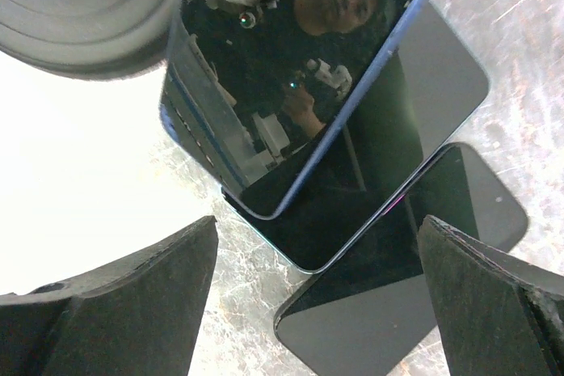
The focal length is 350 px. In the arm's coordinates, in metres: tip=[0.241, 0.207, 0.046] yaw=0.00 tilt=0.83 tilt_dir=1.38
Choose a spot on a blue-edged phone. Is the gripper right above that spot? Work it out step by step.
Blue-edged phone: at (276, 62)
Spot straight below the gripper: (306, 211)
Offset right in the image ≈ -0.019 m
Offset up in the image ≈ 0.058 m
Image right, in the arm's axes = (cos(yaw), sin(yaw)) = (cos(0.00), sin(0.00)) = (1.000, 0.000)
Image up, in the arm's axes = (-sin(yaw), cos(yaw)) = (0.000, 1.000)
Move = offset right × image right + offset up × image up = -0.019 × (1.000, 0.000) + 0.058 × (0.000, 1.000) = (-0.019, 0.058) m
New position = tip + move = (0.241, 0.207) + (-0.019, 0.058) = (0.222, 0.265) m
Length of the move = √((-0.019)² + 0.058²) = 0.061 m
Lined up (within 0.02 m)? 0.061 ≥ 0.02, so no
